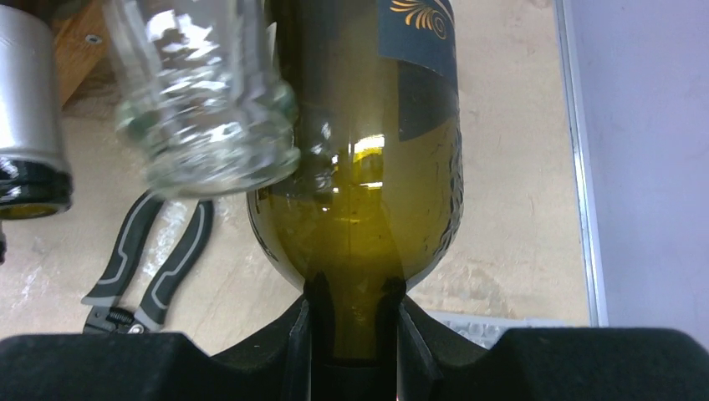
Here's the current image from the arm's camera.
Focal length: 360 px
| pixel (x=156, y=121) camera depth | 64 mm |
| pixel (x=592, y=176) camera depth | 371 mm |
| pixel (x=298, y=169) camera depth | 97 mm |
